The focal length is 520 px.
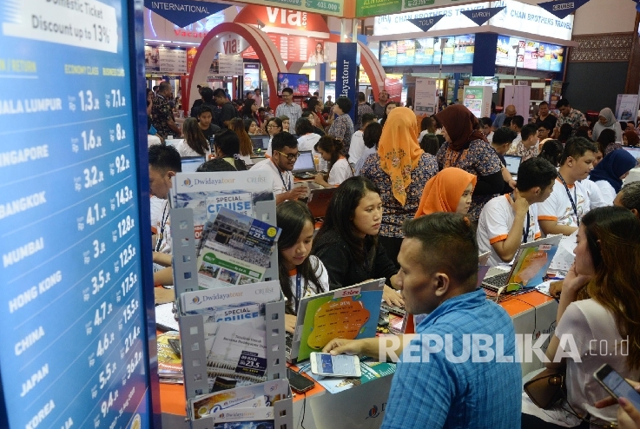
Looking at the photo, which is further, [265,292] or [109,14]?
[265,292]

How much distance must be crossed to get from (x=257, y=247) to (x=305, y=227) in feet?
2.91

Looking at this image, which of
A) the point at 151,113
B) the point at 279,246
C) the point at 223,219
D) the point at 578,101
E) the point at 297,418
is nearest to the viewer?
the point at 223,219

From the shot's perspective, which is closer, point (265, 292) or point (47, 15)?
point (47, 15)

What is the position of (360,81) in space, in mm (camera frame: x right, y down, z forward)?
(1441, -4695, 18423)

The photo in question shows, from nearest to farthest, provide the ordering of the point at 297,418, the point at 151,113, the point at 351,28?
the point at 297,418 < the point at 151,113 < the point at 351,28

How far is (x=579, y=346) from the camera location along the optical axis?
6.76 feet

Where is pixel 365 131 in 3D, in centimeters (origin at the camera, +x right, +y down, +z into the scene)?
(51, -93, 586)

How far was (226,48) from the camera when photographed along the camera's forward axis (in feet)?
40.0

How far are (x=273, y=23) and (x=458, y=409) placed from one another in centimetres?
1762

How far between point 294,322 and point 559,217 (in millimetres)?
2834

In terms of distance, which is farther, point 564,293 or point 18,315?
point 564,293

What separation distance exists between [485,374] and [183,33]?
17929mm

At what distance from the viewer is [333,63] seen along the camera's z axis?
18.5 metres

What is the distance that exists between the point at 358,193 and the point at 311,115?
6.59 metres

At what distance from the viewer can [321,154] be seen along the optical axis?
6560 mm

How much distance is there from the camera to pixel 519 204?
349cm

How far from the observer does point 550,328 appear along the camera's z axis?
312 centimetres

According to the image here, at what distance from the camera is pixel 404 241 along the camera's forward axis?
1.68 meters

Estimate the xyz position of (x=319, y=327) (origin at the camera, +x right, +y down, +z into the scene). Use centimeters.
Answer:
(0, 46, 210)

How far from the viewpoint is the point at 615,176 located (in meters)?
5.46

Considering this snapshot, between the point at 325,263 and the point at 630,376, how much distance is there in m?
1.52

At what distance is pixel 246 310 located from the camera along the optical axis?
4.76 ft
